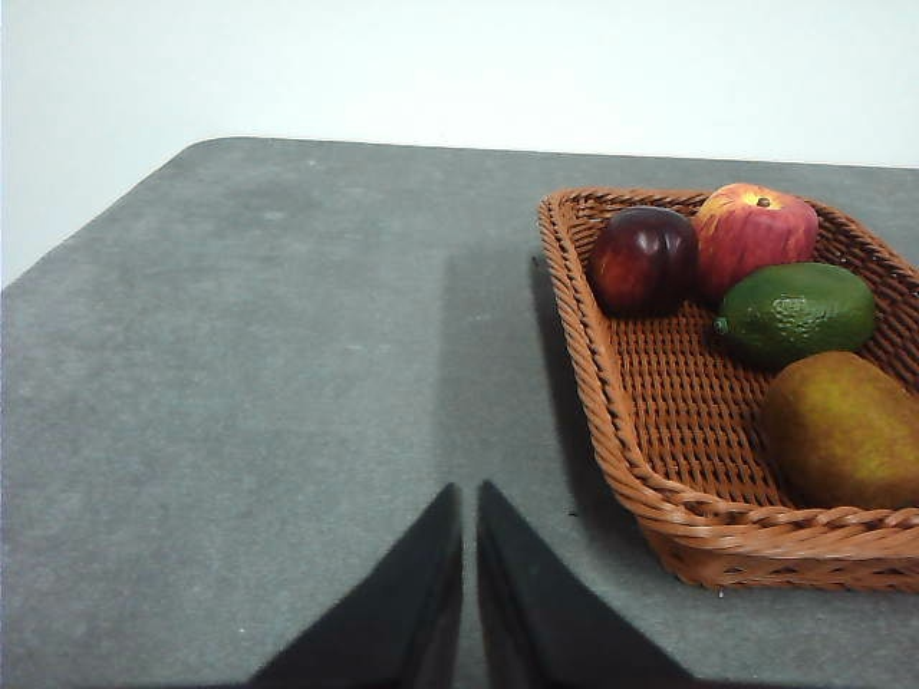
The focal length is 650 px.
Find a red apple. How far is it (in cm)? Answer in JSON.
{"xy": [757, 234], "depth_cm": 36.4}
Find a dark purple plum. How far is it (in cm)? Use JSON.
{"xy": [642, 259], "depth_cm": 36.4}
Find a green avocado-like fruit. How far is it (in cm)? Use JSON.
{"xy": [797, 307], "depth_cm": 32.5}
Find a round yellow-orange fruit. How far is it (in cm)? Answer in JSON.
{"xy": [846, 428], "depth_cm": 24.8}
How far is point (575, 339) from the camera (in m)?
0.280
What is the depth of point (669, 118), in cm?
69.5
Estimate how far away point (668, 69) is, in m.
0.666
